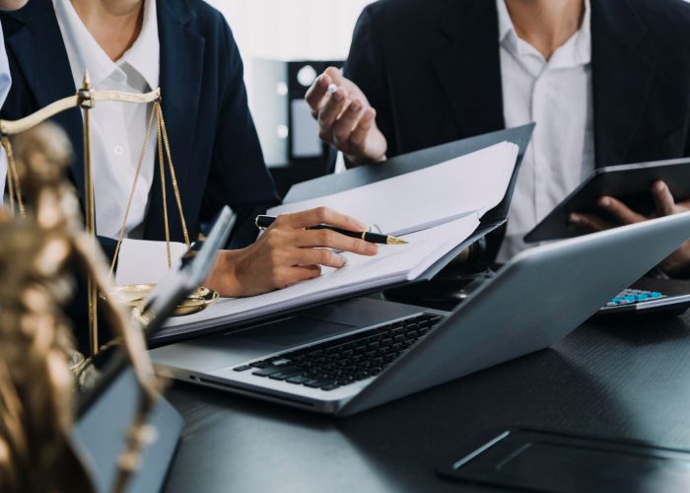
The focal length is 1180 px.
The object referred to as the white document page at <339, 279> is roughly 11.5 in long.
